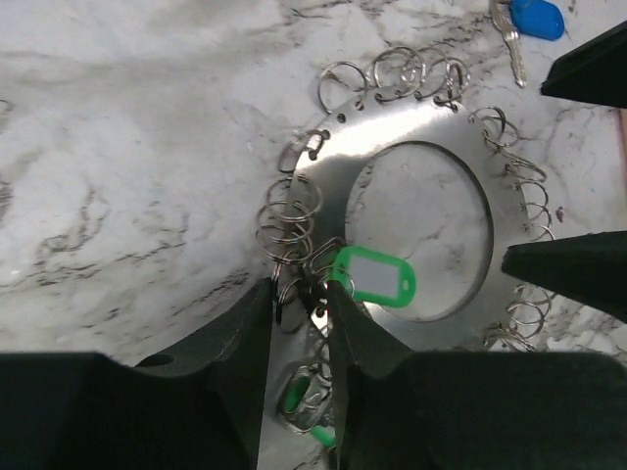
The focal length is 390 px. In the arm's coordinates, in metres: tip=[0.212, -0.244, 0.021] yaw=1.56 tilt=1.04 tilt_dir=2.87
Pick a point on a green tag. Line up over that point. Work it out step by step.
Green tag: at (372, 277)
Going straight down, the gripper lands at: (292, 288)
Gap right in the image ≈ 0.035 m
Gap up in the image ≈ 0.005 m
Image right, in the arm's axes = (cos(yaw), sin(yaw)) = (cos(1.56), sin(1.56)) = (0.011, 1.000)
Image up, in the arm's axes = (-sin(yaw), cos(yaw)) = (-1.000, 0.011)
Move = gap right × image right + gap up × image up = 0.035 × (0.011, 1.000) + 0.005 × (-1.000, 0.011) = (-0.005, 0.035) m
Goal = tip + move = (0.212, -0.244) + (-0.005, 0.035) = (0.207, -0.209) m
Distance to move = √((-0.005)² + 0.035²) = 0.035 m
Lined up already (within 0.02 m)? 0.035 ≥ 0.02, so no
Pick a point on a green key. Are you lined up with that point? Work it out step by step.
Green key: at (295, 399)
Going straight down, the gripper lands at: (292, 288)
Gap right in the image ≈ 0.002 m
Gap up in the image ≈ -0.045 m
Image right, in the arm's axes = (cos(yaw), sin(yaw)) = (cos(1.56), sin(1.56)) = (0.011, 1.000)
Image up, in the arm's axes = (-sin(yaw), cos(yaw)) = (-1.000, 0.011)
Move = gap right × image right + gap up × image up = 0.002 × (0.011, 1.000) + (-0.045) × (-1.000, 0.011) = (0.045, 0.002) m
Goal = tip + move = (0.212, -0.244) + (0.045, 0.002) = (0.257, -0.242) m
Distance to move = √(0.045² + 0.002²) = 0.045 m
Lined up (within 0.02 m)? 0.045 ≥ 0.02, so no
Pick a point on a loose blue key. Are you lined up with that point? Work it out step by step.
Loose blue key: at (538, 18)
Going straight down, the gripper lands at: (292, 288)
Gap right in the image ≈ 0.150 m
Gap up in the image ≈ 0.160 m
Image right, in the arm's axes = (cos(yaw), sin(yaw)) = (cos(1.56), sin(1.56)) = (0.011, 1.000)
Image up, in the arm's axes = (-sin(yaw), cos(yaw)) = (-1.000, 0.011)
Move = gap right × image right + gap up × image up = 0.150 × (0.011, 1.000) + 0.160 × (-1.000, 0.011) = (-0.158, 0.152) m
Goal = tip + move = (0.212, -0.244) + (-0.158, 0.152) = (0.054, -0.092) m
Distance to move = √((-0.158)² + 0.152²) = 0.219 m
Lined up (within 0.02 m)? 0.219 ≥ 0.02, so no
